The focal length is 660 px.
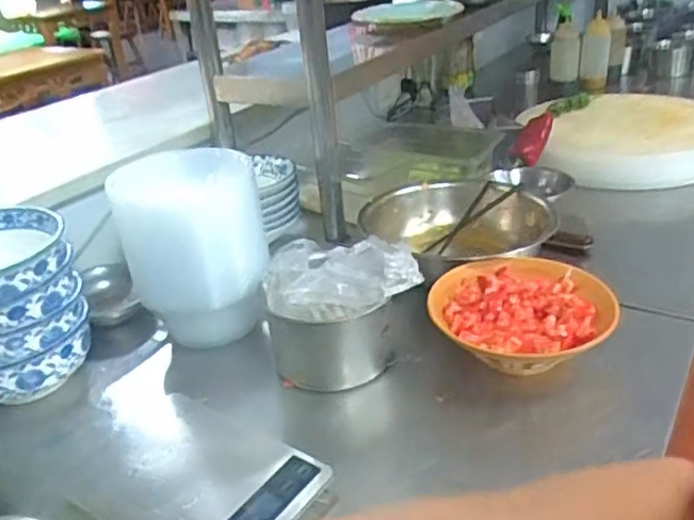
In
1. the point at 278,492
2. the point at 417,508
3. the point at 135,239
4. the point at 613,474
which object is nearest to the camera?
the point at 417,508

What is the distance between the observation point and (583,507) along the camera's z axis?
0.301 metres

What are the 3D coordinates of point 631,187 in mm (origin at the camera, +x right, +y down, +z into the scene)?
(508, -130, 1185)

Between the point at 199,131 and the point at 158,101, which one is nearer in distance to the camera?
the point at 199,131

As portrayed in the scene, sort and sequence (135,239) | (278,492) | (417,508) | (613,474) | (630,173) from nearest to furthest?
(417,508) < (613,474) < (278,492) < (135,239) < (630,173)

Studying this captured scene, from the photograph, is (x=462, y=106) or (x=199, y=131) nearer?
(x=199, y=131)

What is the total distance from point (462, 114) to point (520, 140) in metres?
0.194

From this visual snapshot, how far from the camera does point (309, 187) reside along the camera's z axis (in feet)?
3.812

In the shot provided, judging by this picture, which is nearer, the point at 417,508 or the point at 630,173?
the point at 417,508

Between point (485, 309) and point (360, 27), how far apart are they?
0.893 meters

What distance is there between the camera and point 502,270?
83.1 centimetres

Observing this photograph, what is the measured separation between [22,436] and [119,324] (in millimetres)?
186

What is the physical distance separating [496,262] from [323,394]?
274 millimetres

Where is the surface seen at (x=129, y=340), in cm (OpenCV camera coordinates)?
(-29.7, 11.0, 90.7)

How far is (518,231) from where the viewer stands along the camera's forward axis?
1.028m

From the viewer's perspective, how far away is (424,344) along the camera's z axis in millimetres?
765

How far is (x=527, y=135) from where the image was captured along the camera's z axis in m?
1.214

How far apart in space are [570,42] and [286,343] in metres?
1.407

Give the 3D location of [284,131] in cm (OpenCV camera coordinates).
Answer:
(-11.0, -22.6, 116.5)

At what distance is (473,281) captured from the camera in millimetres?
818

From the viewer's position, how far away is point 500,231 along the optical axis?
1025 mm

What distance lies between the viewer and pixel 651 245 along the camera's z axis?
1329mm

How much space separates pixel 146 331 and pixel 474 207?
1.667 feet
